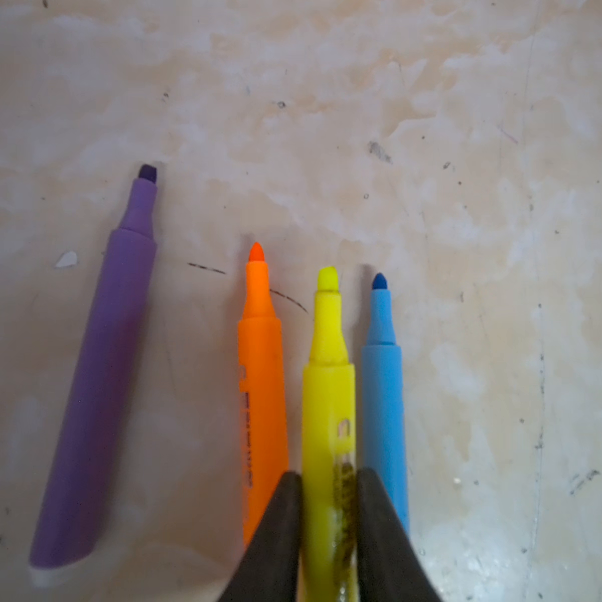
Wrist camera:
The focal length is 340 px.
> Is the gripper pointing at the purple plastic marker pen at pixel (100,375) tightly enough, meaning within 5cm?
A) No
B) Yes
A) No
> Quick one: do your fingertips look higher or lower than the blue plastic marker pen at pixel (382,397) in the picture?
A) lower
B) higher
A) lower
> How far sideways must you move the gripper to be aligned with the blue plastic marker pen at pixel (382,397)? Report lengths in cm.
Right 1.9cm.
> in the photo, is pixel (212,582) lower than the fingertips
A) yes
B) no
A) yes
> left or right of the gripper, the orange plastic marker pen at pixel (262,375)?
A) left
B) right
A) left
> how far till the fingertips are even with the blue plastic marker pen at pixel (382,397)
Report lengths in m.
0.027m.
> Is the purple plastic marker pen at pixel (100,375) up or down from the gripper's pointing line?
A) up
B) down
A) up
